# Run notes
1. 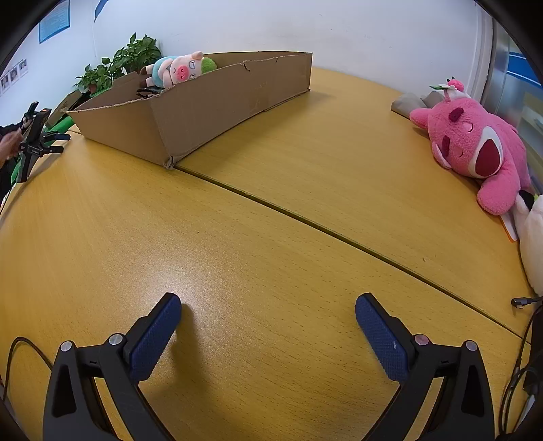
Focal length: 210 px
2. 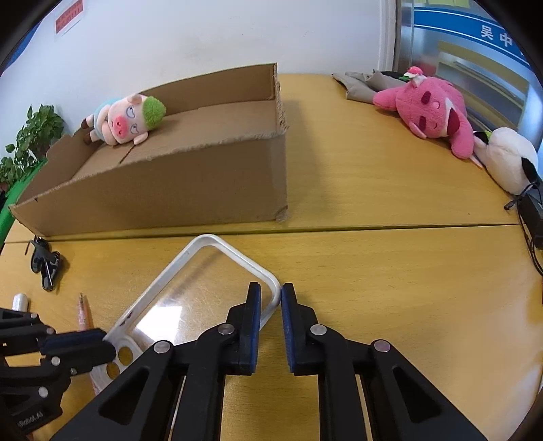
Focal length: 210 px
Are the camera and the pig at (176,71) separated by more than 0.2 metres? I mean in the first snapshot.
Yes
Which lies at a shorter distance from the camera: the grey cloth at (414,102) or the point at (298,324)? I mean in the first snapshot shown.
The point at (298,324)
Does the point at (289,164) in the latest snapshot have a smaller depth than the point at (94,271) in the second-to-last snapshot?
No
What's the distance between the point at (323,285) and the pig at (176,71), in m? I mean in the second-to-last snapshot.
Around 0.469 metres
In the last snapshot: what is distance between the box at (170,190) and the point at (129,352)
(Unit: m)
Around 0.121 metres
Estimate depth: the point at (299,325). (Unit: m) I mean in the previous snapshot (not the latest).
Around 0.107 metres
